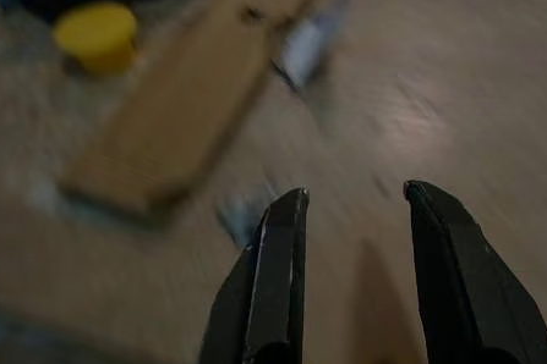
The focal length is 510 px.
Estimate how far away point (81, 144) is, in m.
0.183
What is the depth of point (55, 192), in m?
0.169
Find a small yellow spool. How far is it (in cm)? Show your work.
Location: (94, 32)
Opposite edges: (55, 37), (133, 37)
Size in the image = 133 - 55 = 78 px
Real size ~ 3.0 cm
Depth = focal length * real size / size in the image = 510 * 3.0 / 78 = 19.6 cm
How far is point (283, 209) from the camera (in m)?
0.097
